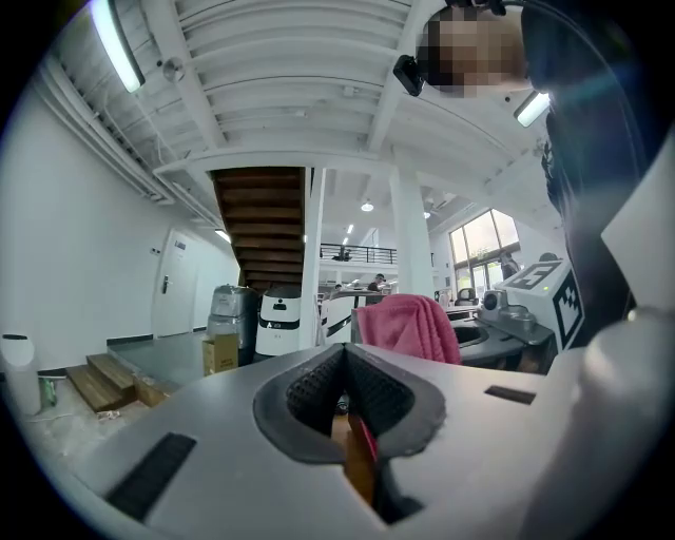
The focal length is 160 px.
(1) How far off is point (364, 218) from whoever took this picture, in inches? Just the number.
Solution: 279.3
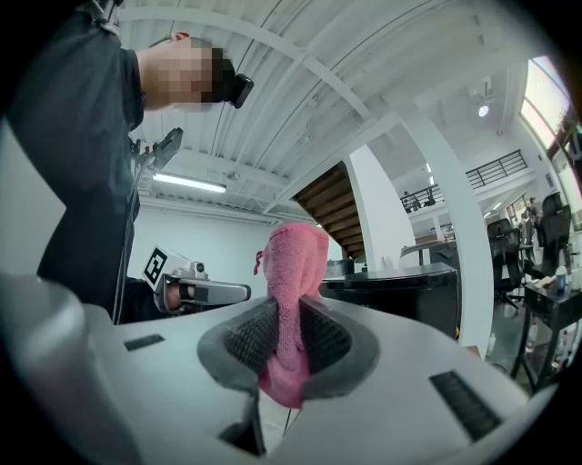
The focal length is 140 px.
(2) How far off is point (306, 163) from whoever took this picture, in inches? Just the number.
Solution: 78.5
